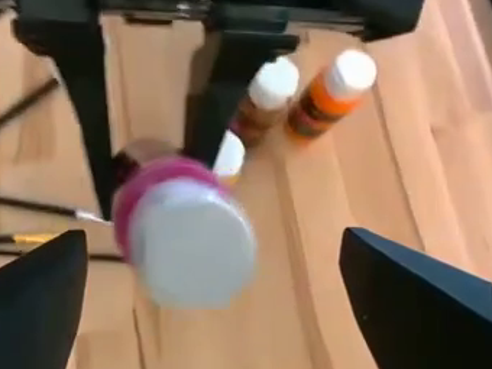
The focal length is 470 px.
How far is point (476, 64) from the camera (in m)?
0.421
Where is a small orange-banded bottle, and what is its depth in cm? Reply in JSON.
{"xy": [339, 87], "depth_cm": 30.2}
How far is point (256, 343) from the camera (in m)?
0.338
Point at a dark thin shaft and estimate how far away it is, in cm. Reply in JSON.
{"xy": [18, 109], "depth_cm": 36.9}
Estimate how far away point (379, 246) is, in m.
0.097
